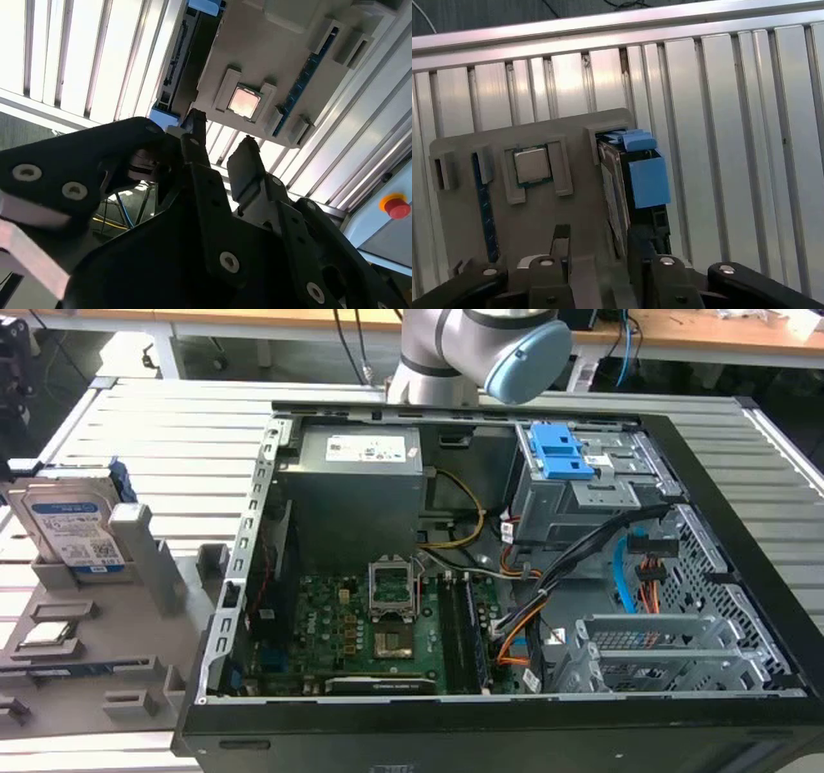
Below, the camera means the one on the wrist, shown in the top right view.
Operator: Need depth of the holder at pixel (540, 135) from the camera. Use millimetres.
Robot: Maybe 334 mm.
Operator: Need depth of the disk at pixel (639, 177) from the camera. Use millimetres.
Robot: Maybe 184 mm.
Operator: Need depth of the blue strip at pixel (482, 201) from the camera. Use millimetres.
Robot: Maybe 312 mm.
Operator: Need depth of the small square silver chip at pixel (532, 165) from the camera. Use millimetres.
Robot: Maybe 325 mm.
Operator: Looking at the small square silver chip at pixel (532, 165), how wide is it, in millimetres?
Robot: Approximately 32 mm.
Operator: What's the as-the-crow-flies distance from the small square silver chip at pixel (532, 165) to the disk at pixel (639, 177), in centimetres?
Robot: Somewhere around 16.2 cm.
